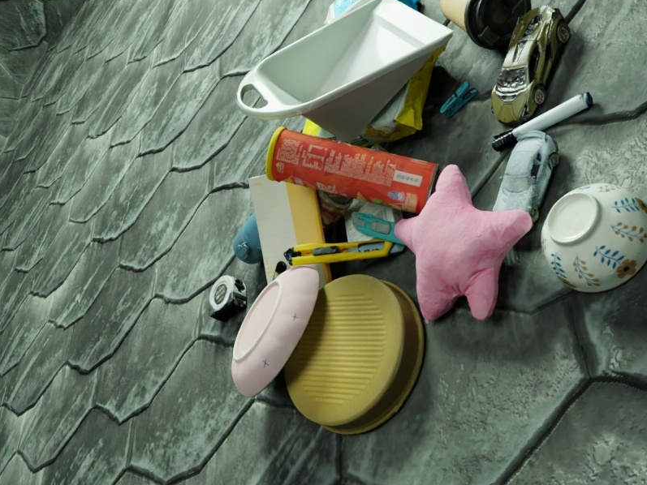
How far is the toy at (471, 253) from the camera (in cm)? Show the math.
Edge pixels: (500, 211), (426, 322)
Real span across the line of sight ≈ 15.3 cm
Span in the image = √((500 − 426)² + (322 − 211)²) = 133 px
Focal length ≈ 740 px
Distance = focal length × real span / span in the image = 740 × 15.3 / 133 = 85.1 cm
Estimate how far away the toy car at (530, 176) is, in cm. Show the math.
Edge pixels: (540, 131), (512, 210)
Real span across the line of sight ≈ 9.5 cm
Span in the image = √((540 − 512)² + (210 − 131)²) = 84 px
Distance = focal length × real span / span in the image = 740 × 9.5 / 84 = 83.7 cm
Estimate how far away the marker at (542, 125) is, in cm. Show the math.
Edge pixels: (491, 147), (592, 97)
Real span across the line of sight ≈ 13.2 cm
Span in the image = √((592 − 491)² + (147 − 97)²) = 113 px
Distance = focal length × real span / span in the image = 740 × 13.2 / 113 = 86.4 cm
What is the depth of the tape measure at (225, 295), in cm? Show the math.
Edge pixels: (224, 275), (224, 321)
Real span across the line of sight ≈ 7.6 cm
Span in the image = 321 − 275 = 46 px
Distance = focal length × real span / span in the image = 740 × 7.6 / 46 = 122.3 cm
